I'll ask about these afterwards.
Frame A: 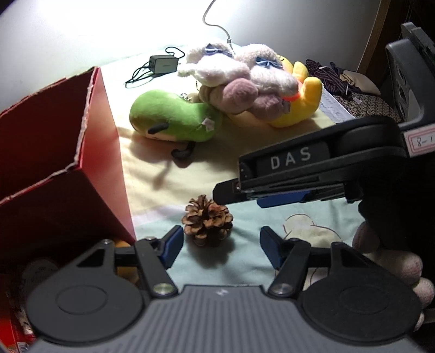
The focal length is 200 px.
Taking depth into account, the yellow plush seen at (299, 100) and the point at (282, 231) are 206 millimetres apart.
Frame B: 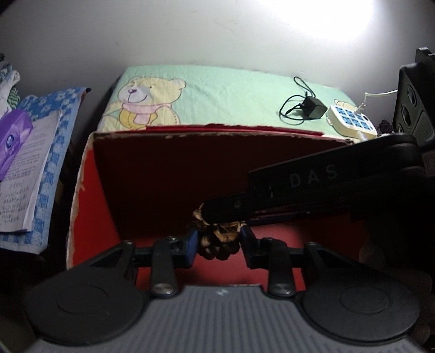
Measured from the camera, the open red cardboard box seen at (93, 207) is 136 millimetres away.
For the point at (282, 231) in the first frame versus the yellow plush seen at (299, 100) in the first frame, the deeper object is the yellow plush seen at (299, 100) in the first frame.
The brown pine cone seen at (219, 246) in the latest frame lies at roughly 130 millimetres from the camera.
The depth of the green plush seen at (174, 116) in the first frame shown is 244 millimetres.
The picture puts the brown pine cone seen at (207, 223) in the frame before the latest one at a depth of 185 millimetres.
